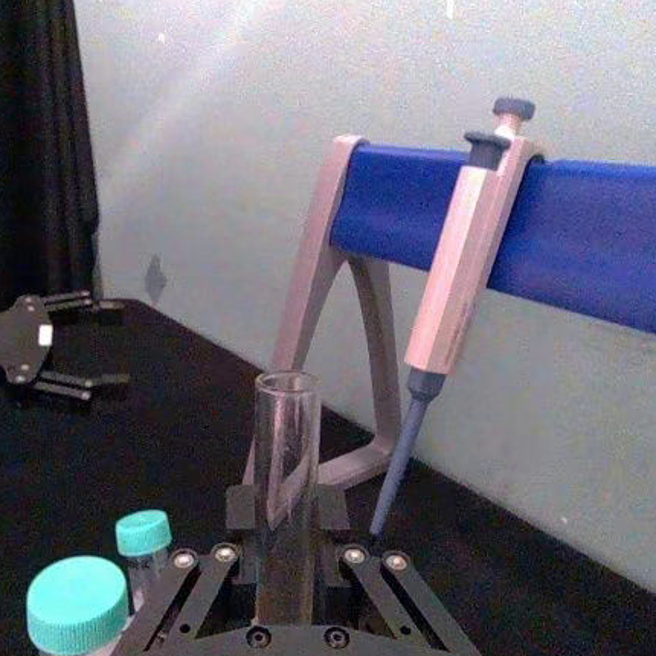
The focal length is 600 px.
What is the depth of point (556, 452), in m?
0.420
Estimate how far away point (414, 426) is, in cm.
31.4
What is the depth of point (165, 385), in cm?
65.0
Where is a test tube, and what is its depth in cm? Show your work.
Location: (286, 397)
Edge pixels: (255, 497), (313, 497)
Apparent size = 313 − 255 = 58 px
Actual size ≈ 1.4 cm
Depth = focal length × actual size ÷ apparent size = 600 × 1.4 ÷ 58 = 14.5 cm
